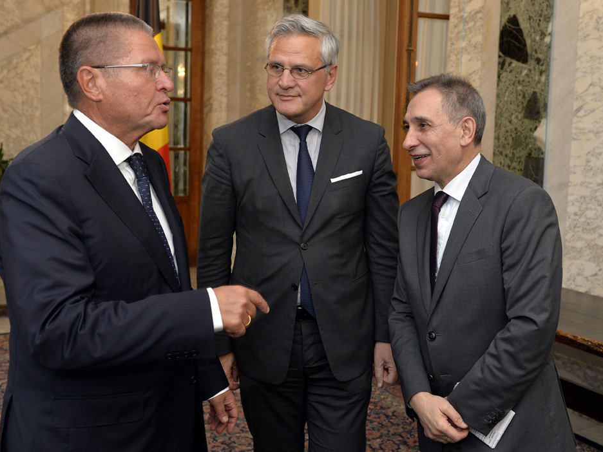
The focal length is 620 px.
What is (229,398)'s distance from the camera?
6.42 ft

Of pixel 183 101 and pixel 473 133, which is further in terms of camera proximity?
pixel 183 101

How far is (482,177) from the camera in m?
1.98

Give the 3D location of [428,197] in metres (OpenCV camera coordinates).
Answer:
(0.45, -0.10, 2.19)

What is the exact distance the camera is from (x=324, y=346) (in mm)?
2235

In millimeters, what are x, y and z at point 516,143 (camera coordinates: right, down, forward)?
(1558, -594, 4490)

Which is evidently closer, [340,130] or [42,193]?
[42,193]

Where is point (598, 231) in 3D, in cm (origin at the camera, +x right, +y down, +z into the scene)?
(190, 4, 398)

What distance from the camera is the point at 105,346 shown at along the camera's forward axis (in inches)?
53.9

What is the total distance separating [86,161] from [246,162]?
811 millimetres

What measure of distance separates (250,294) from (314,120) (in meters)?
1.01

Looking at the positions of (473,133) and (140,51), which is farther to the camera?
(473,133)

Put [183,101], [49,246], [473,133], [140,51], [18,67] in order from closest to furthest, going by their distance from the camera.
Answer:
1. [49,246]
2. [140,51]
3. [473,133]
4. [18,67]
5. [183,101]

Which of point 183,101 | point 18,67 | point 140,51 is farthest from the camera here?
point 183,101

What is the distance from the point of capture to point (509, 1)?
14.7 feet

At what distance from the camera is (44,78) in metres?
6.74

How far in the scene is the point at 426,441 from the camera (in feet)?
6.79

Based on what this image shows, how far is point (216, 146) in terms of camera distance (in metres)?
2.34

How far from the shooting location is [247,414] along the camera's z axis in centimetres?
240

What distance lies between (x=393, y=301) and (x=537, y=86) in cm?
278

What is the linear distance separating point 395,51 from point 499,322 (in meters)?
4.22

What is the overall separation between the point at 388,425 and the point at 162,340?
9.34 ft

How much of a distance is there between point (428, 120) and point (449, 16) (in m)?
3.66
